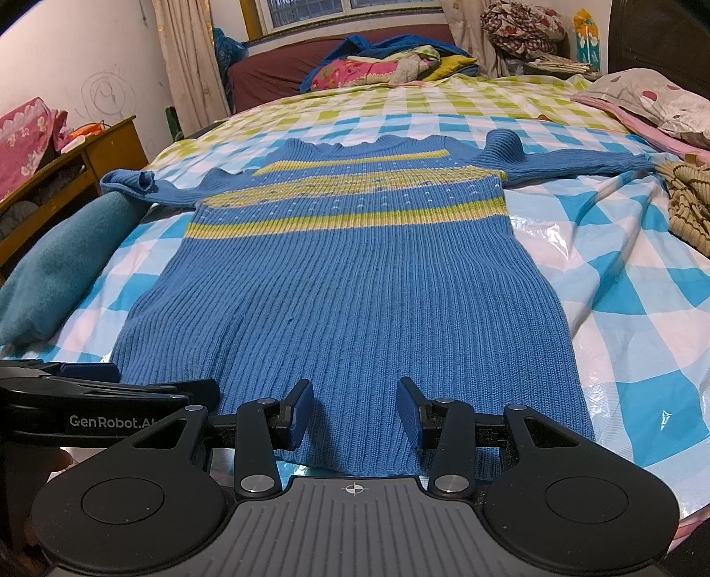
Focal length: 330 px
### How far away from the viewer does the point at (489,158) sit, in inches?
about 12.3 in

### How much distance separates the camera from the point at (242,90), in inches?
about 76.5 in

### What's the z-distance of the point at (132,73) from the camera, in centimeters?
about 148.6 cm

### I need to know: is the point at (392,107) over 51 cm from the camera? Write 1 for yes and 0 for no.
1

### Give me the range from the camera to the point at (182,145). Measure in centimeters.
about 98.8 cm

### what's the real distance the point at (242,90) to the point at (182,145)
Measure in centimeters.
about 139.4 cm

